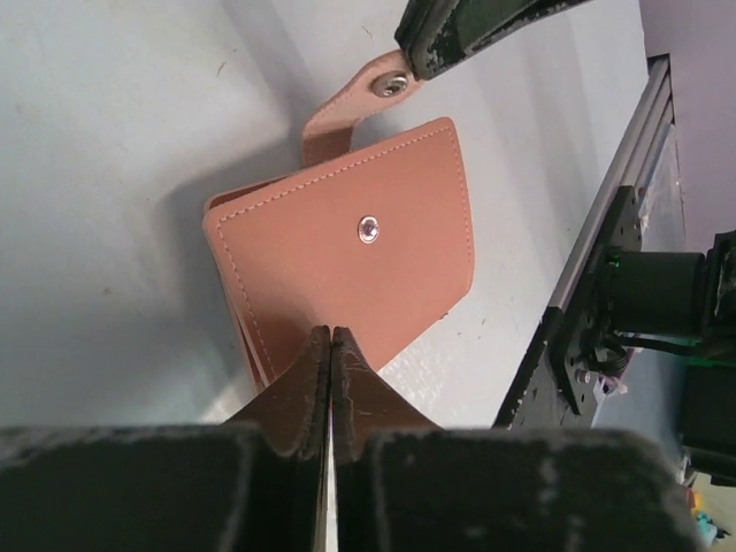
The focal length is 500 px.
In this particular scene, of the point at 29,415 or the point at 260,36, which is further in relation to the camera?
the point at 260,36

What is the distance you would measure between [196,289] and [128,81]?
2.21 inches

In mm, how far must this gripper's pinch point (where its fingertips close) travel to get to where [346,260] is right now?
25

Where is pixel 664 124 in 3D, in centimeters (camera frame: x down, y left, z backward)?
(-16.4, -32.1, -55.5)

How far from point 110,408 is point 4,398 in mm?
24

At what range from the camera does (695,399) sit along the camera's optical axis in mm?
692

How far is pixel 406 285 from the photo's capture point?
0.177m

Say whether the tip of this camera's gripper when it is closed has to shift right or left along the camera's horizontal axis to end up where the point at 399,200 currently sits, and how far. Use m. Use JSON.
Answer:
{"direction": "right", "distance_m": 0.022}

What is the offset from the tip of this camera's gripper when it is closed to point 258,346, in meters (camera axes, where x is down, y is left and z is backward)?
(0.001, 0.019, 0.014)

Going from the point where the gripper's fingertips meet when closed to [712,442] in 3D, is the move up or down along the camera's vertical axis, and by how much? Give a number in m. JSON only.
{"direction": "down", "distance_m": 0.198}

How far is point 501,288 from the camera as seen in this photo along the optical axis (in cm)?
28.1

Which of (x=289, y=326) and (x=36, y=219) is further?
(x=289, y=326)

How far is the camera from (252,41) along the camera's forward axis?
14.6 cm

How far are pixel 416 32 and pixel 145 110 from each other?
0.070 meters

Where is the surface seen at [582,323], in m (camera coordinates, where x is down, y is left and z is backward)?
(0.033, -0.148, -0.352)

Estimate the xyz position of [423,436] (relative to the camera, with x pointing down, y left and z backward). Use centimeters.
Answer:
(1.1, -0.4, -3.3)

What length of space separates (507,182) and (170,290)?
0.677ft

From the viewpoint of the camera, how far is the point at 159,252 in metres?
0.127

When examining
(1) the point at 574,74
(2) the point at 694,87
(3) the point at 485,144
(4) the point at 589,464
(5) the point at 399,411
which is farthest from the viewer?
(2) the point at 694,87

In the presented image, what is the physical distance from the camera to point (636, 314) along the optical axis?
0.368 metres

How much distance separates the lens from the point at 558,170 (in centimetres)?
33.5

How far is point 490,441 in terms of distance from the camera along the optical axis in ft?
0.110

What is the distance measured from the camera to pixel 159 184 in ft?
0.414

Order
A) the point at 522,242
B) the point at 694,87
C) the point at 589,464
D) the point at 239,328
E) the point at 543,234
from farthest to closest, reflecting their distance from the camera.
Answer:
1. the point at 694,87
2. the point at 543,234
3. the point at 522,242
4. the point at 239,328
5. the point at 589,464

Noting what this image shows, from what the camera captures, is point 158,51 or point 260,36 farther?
point 260,36

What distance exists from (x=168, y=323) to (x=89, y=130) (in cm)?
5.2

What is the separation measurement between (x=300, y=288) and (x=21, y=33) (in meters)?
0.089
